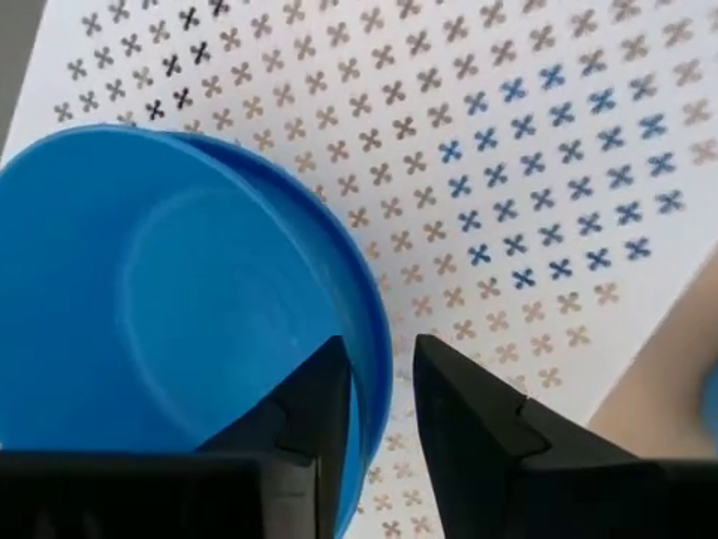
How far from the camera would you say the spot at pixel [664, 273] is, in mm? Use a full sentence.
The z-distance from the camera to the spot at pixel [664, 273] is 154mm.
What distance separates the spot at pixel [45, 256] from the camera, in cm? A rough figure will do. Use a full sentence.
The spot at pixel [45, 256] appears at a camera distance of 14cm.
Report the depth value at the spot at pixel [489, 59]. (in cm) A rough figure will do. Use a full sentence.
Along the camera's viewing axis, the spot at pixel [489, 59] is 15cm out.
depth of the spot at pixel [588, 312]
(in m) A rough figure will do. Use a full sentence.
From where the picture was taken, the spot at pixel [588, 312] is about 0.16m away.
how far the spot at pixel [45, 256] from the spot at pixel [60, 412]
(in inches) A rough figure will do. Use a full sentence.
The straight-line distance between the spot at pixel [45, 256] and the spot at pixel [60, 412] is 2in.
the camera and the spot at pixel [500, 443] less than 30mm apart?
no
